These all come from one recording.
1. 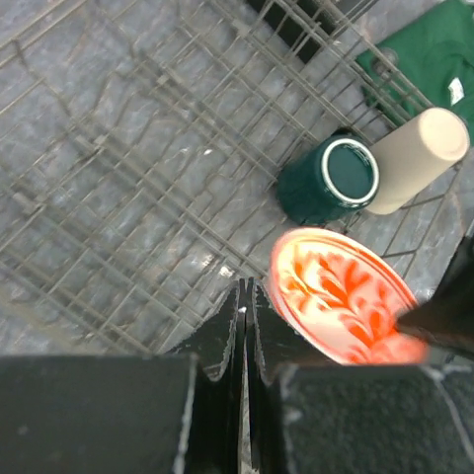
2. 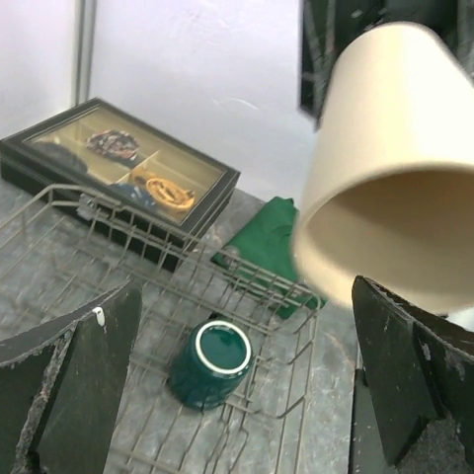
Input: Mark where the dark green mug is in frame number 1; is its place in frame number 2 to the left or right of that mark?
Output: left
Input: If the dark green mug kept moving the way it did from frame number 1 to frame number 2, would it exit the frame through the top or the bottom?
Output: the bottom
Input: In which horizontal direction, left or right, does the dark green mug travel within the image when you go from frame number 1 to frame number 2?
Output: left
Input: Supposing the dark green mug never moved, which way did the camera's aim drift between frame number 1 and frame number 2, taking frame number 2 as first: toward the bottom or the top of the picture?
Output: the bottom
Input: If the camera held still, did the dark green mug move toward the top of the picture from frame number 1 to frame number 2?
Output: no
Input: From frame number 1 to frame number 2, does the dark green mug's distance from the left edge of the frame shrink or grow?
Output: shrink
